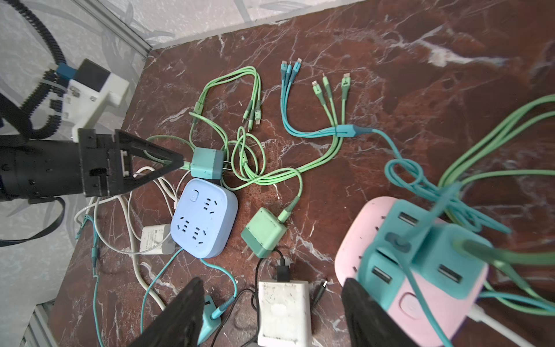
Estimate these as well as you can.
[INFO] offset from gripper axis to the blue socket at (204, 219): 93 mm to the left / 95 mm down
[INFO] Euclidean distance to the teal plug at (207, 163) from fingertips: 232 mm
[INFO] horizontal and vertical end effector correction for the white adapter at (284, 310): 16 mm to the right / 123 mm down
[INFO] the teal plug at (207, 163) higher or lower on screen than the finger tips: higher
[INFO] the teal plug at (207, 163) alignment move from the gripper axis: 92 mm to the left / 32 mm down
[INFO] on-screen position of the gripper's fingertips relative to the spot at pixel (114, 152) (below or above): below
